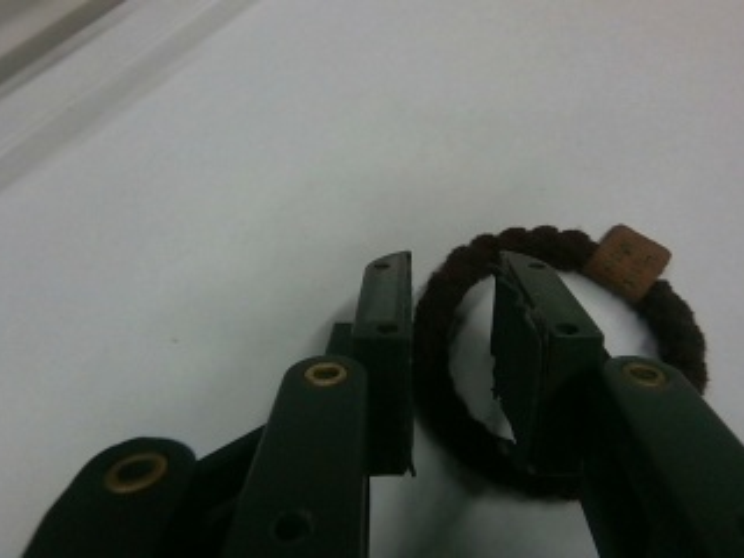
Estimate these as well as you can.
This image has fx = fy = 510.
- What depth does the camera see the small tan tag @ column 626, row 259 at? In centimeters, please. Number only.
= 11.3
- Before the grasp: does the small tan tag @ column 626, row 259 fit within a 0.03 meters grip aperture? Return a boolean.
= True
